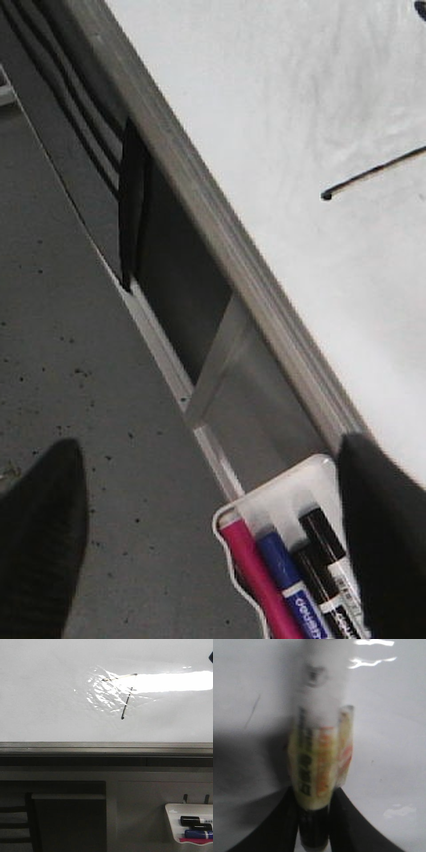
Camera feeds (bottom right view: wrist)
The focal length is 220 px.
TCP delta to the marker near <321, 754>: Right: 2 millimetres / up: 39 millimetres / back: 25 millimetres.
